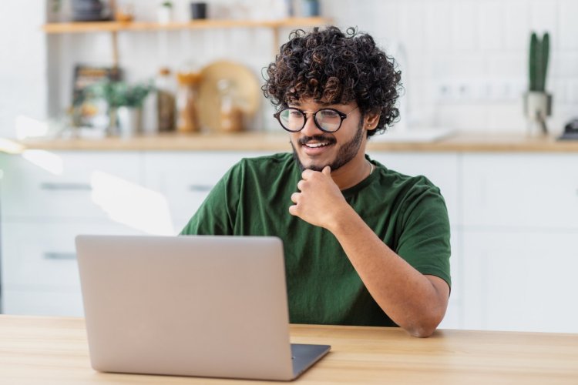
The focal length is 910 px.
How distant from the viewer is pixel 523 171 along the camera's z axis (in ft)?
10.4

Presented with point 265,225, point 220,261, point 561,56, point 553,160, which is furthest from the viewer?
point 561,56

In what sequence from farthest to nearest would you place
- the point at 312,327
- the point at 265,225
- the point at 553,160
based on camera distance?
the point at 553,160 → the point at 265,225 → the point at 312,327

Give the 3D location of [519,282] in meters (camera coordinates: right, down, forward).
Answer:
(0.82, 0.32, 3.21)

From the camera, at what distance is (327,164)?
178 centimetres

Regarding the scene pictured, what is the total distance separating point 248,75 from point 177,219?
2.84 ft

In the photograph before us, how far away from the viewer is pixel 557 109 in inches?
147

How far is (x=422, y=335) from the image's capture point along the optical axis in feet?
5.11

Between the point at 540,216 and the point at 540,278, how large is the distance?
0.22m

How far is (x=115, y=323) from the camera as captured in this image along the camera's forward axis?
134cm

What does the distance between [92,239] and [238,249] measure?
0.22 metres

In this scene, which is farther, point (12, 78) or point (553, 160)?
point (12, 78)

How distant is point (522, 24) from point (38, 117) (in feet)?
7.03

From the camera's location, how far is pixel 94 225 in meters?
3.61

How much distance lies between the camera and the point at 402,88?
2121 millimetres

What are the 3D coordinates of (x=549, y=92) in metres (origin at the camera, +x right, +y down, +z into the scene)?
(1.07, -0.41, 3.72)

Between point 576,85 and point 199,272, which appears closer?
point 199,272

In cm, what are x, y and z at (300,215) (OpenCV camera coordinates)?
(2, 4, 162)

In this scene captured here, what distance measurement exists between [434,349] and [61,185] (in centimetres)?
245

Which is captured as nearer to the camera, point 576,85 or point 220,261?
point 220,261

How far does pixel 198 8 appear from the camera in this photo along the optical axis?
3957mm

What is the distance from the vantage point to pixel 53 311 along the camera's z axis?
3.69 meters

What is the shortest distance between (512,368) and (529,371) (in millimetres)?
27
